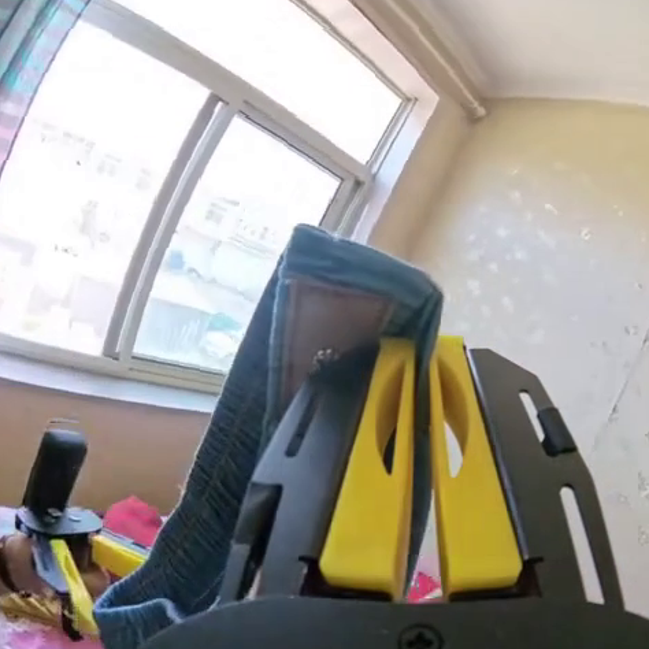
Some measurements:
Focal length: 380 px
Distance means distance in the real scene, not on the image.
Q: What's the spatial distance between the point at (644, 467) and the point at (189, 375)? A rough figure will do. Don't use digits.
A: One hundred ninety-four centimetres.
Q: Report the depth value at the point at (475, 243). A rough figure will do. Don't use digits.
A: One hundred sixty-four centimetres.
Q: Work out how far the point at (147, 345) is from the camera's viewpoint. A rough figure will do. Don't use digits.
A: One hundred seventy-two centimetres.
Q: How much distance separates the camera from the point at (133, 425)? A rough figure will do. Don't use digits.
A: One hundred fifty-five centimetres.
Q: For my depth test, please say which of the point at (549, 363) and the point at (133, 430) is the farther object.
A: The point at (133, 430).
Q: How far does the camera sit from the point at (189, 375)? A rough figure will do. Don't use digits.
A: One hundred eighty-three centimetres.
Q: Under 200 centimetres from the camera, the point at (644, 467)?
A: Yep.
